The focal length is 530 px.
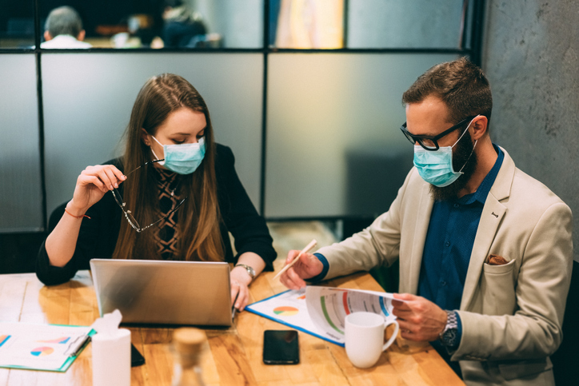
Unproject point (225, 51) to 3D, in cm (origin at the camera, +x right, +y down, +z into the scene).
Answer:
(-29, -64, 238)

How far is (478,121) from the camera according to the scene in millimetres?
1479

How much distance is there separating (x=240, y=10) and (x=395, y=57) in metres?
0.80

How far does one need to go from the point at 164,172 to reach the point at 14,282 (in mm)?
577

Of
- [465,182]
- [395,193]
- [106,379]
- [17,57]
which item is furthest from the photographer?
[395,193]

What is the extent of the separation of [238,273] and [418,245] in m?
0.57

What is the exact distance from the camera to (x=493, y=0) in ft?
8.14

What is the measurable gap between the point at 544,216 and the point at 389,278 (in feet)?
2.60

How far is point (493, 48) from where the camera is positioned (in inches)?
98.4

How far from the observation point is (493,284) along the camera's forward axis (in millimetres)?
1422

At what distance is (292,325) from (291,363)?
0.55 feet

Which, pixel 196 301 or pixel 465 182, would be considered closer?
pixel 196 301

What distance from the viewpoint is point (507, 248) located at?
1.42 m

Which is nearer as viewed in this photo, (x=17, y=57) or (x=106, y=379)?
(x=106, y=379)

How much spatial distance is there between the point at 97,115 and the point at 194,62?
49cm

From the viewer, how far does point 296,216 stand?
264cm

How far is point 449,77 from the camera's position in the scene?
147 centimetres

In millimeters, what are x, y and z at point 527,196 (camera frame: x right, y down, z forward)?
(649, 11, 1437)

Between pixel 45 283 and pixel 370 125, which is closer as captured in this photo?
pixel 45 283

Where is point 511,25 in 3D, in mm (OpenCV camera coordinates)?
(980, -742, 2326)

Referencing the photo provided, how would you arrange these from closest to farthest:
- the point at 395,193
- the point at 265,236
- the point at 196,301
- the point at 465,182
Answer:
the point at 196,301 → the point at 465,182 → the point at 265,236 → the point at 395,193

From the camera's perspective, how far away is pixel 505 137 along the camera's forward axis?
2.40 metres

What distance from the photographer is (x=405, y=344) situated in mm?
1308
